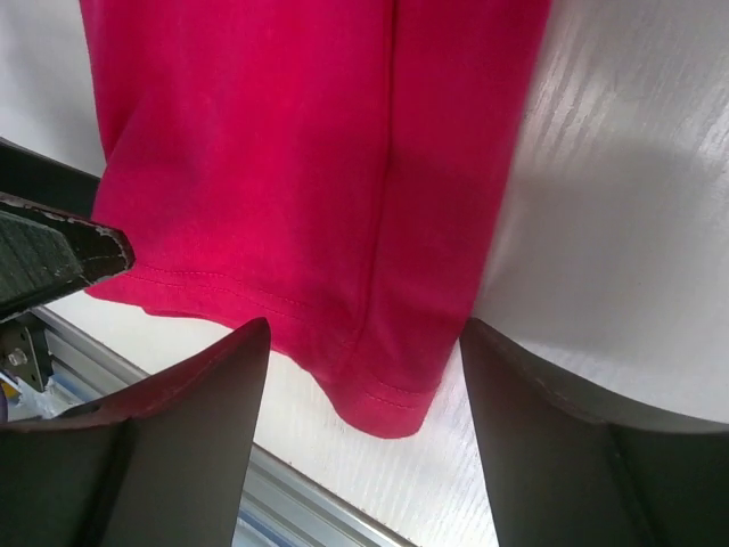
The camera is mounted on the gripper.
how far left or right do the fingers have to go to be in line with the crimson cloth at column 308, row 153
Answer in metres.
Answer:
left 0.02m
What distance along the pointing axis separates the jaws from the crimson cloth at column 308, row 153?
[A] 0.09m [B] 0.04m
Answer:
B
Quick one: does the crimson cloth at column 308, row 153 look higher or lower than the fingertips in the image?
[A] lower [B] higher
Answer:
B
